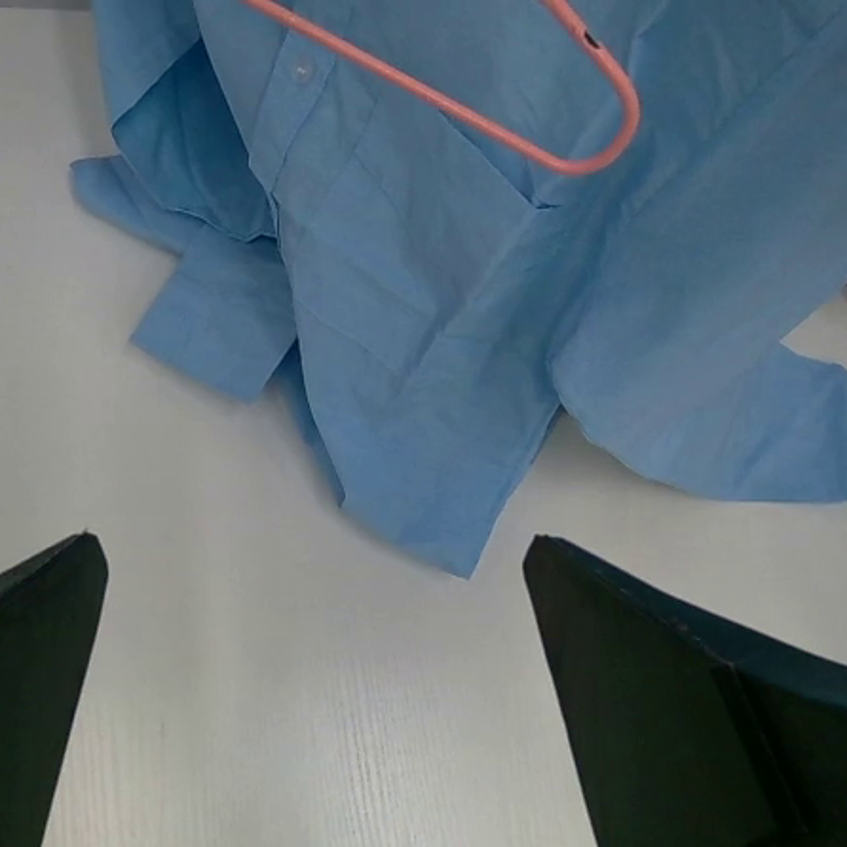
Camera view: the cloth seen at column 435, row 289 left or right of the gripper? right
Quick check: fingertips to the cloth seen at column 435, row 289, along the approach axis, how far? 23.0 cm
